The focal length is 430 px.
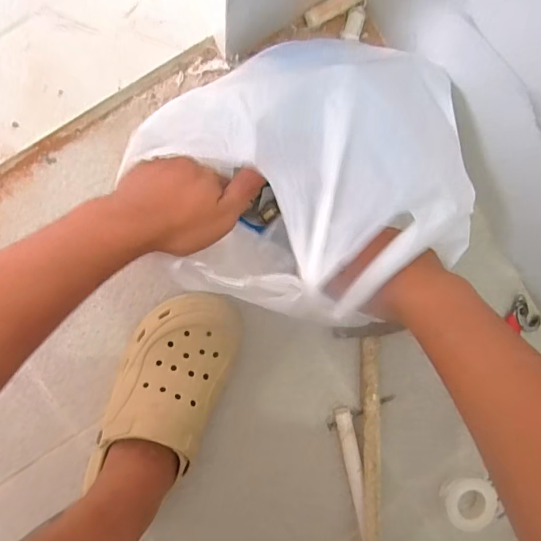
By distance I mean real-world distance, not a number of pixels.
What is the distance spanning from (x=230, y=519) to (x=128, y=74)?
0.549m

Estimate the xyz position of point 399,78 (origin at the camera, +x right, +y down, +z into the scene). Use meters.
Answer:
(0.109, -0.163, 0.364)

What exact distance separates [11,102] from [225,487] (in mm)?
513

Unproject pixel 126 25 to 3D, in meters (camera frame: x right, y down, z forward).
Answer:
(-0.162, -0.276, 0.485)

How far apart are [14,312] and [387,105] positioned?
0.997ft

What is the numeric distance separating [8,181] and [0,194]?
0.057 feet

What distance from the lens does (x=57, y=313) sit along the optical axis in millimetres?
281

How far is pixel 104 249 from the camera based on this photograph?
0.945 feet

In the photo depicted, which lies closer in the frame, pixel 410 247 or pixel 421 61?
pixel 410 247

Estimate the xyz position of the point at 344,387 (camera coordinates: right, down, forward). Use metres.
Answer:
(0.094, 0.148, 0.545)

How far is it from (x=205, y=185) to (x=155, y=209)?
51mm

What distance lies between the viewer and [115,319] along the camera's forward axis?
511 millimetres

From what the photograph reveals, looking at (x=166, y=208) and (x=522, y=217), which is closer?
(x=166, y=208)

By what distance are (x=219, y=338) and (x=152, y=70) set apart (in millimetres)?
316

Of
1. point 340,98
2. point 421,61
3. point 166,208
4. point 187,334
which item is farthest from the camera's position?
point 187,334

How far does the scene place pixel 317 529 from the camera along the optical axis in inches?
21.71

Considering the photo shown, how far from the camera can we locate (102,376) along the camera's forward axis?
0.513m

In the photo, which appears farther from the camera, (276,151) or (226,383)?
(226,383)

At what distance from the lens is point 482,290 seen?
1.853ft

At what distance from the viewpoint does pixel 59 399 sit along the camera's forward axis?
508mm

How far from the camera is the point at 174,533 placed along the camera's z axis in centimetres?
52.5

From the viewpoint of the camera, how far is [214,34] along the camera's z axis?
0.498 m

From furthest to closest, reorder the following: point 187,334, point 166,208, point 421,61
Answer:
point 187,334 > point 421,61 > point 166,208
